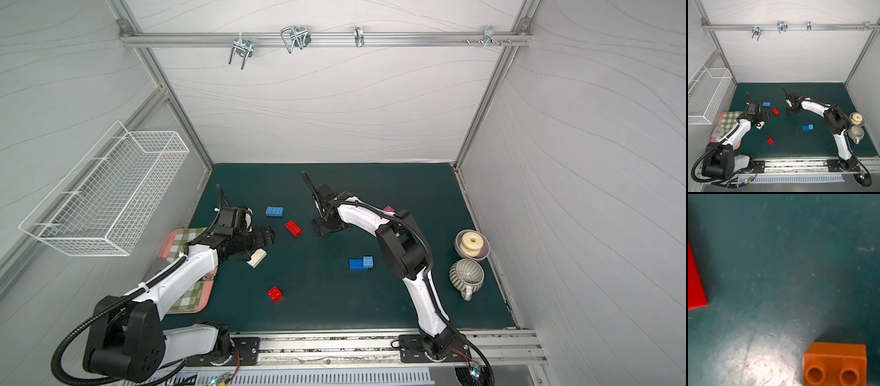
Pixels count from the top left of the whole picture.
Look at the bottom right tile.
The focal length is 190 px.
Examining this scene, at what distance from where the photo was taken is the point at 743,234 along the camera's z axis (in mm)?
127

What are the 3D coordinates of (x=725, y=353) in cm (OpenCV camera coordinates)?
(-3.6, 3.9, 13.3)

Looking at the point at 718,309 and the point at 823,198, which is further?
the point at 718,309

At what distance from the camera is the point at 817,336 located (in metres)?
0.111

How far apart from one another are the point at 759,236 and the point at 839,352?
7.8 centimetres

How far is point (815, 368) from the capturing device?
3.54 inches

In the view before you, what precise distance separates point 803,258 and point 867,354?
0.212ft

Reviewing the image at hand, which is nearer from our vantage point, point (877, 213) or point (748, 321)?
point (877, 213)

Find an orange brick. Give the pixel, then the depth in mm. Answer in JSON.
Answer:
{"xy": [834, 381], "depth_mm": 86}

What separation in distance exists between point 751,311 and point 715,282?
1.14 inches

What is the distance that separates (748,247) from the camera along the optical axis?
126 millimetres

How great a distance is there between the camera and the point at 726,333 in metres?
0.132

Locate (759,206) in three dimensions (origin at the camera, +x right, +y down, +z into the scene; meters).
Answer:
(-0.012, -0.044, 0.123)

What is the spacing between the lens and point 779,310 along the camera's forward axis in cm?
11.9

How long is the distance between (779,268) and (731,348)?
5.8cm

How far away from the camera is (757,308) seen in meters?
0.124

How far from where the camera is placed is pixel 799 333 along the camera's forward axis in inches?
4.52
